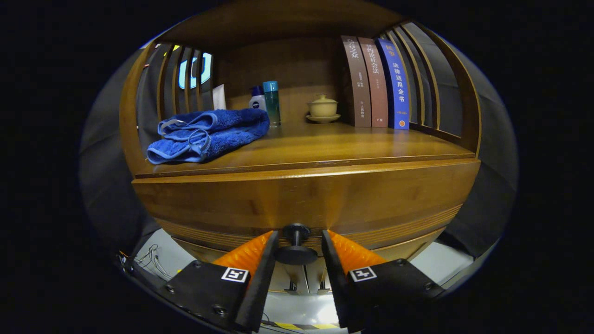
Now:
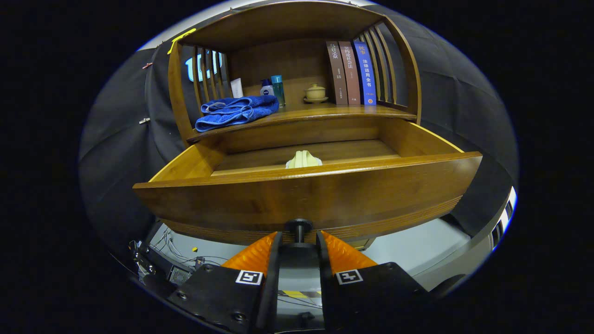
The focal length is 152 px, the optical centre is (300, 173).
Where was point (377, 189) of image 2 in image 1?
moved
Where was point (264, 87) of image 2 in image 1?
[254, 97]
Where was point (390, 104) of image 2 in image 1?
[429, 129]
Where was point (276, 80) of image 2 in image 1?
[270, 88]
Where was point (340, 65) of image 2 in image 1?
[362, 68]
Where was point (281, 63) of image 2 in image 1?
[280, 67]
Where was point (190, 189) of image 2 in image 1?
moved
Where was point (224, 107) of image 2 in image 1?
[182, 128]
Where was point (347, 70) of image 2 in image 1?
[371, 76]
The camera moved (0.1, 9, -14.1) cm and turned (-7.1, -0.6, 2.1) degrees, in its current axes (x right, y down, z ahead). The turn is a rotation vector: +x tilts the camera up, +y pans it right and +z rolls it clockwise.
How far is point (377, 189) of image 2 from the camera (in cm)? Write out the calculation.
Same point in image 1: it moved, so can't triangulate
Estimated depth ≈ 12.3 cm
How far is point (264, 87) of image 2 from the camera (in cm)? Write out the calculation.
Same point in image 1: (254, 97)
Lens distortion: too large to triangulate
Estimated depth ≈ 46.1 cm
